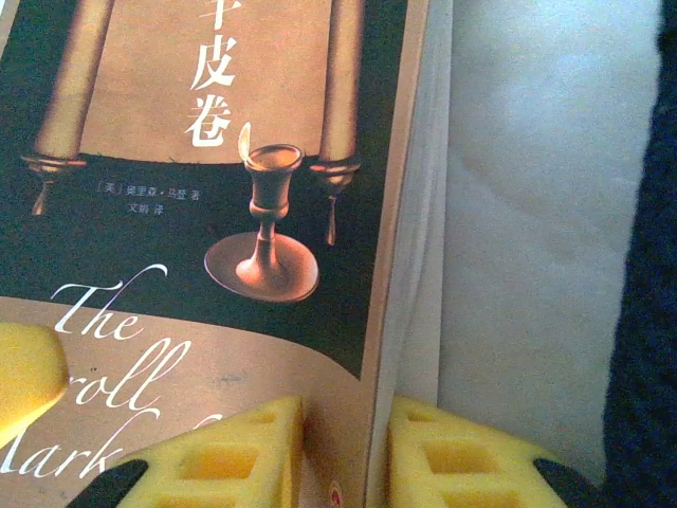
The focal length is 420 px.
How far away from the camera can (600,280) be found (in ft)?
0.24

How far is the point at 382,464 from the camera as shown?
0.08m

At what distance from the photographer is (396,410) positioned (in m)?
0.08

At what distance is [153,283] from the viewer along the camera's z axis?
0.358 feet

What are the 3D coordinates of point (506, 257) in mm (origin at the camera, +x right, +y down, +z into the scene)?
(34, 0, 85)

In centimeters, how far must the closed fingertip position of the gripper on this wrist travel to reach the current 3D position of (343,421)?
1.0

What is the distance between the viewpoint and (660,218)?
0.07 metres

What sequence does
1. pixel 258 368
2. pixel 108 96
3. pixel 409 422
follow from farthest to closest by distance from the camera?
pixel 108 96, pixel 258 368, pixel 409 422

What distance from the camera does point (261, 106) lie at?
0.10 meters

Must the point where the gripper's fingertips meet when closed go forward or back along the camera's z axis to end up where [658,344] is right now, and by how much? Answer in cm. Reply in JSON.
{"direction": "back", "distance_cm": 2.8}

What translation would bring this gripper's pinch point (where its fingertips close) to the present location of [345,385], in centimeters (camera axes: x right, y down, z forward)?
(0.1, -0.9, -0.8)

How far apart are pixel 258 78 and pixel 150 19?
4.2cm

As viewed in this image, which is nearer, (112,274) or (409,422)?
(409,422)

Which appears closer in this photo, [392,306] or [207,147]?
[392,306]

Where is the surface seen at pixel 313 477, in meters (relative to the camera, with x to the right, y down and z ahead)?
(-0.005, 0.047, 0.089)

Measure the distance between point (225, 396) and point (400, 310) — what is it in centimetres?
4.7

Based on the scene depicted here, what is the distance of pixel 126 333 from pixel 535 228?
0.334ft

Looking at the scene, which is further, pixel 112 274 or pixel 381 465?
pixel 112 274

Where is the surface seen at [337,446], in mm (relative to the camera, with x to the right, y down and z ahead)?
(0, 38, 83)

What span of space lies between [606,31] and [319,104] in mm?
58

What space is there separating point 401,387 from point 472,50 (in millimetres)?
75

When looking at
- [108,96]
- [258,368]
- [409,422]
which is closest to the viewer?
[409,422]

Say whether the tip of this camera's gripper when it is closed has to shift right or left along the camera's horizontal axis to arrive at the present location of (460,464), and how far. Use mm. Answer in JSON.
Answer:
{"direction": "right", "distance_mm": 21}

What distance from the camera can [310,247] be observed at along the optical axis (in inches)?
3.76

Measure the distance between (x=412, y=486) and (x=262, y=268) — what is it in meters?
0.06

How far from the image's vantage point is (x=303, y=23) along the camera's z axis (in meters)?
0.10

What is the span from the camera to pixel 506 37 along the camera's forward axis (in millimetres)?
86
